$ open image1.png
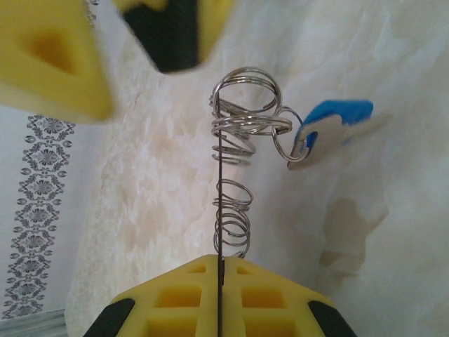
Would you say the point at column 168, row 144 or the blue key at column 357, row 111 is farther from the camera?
The point at column 168, row 144.
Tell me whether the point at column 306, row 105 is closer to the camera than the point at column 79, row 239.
Yes.
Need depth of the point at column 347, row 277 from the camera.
Approx. 13.8 cm.
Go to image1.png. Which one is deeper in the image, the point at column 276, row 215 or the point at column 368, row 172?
The point at column 276, row 215.
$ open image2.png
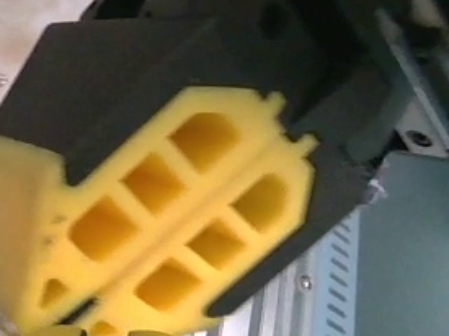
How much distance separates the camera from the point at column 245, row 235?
Approx. 12.3 cm.
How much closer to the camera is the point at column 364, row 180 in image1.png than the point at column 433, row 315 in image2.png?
38.7 cm.
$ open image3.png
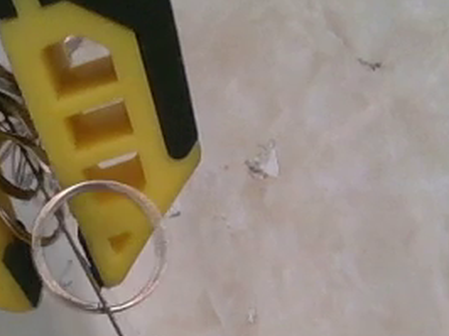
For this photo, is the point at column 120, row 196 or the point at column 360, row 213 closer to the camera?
The point at column 120, row 196.
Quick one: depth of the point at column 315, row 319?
Approx. 25.7 cm.
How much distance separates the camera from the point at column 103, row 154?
Approx. 11.3 cm.
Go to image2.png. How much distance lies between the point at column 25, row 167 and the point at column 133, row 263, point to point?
Approx. 2.6 cm.
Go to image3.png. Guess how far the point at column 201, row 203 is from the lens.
Approx. 28.0 cm.
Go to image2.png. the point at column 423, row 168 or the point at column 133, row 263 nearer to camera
The point at column 133, row 263.
